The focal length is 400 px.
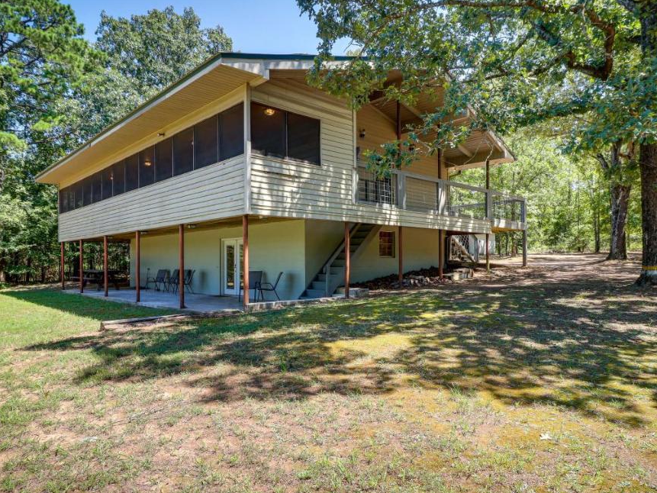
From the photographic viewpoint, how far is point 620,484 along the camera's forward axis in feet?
7.23

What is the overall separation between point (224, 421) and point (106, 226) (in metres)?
14.2

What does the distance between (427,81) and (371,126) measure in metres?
3.21

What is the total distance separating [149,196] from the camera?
12564 mm

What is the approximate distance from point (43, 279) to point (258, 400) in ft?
87.0

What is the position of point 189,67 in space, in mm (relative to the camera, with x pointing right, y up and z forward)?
(-11380, 14606, 34723)

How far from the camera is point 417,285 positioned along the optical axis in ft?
41.2

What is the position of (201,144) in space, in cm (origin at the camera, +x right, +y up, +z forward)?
(-316, 252, 1043)

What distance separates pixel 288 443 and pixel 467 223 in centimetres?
1250

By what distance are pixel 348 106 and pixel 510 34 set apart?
16.0ft

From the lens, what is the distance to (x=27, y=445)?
3.04 metres

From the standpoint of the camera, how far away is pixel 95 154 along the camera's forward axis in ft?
50.1

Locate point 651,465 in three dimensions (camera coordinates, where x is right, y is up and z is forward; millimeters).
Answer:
(2018, -1373, 2368)

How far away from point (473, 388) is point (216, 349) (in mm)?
3541

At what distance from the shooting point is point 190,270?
618 inches

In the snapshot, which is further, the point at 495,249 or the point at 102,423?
the point at 495,249

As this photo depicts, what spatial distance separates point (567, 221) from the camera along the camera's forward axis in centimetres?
3980

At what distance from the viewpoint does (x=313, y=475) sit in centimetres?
246

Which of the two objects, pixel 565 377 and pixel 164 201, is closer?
pixel 565 377

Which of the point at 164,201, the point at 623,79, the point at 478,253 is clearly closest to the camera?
the point at 623,79

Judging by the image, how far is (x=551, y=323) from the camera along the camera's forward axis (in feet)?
21.0

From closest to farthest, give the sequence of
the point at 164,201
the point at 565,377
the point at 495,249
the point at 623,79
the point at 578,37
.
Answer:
the point at 565,377 → the point at 623,79 → the point at 578,37 → the point at 164,201 → the point at 495,249

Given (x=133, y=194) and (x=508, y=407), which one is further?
(x=133, y=194)
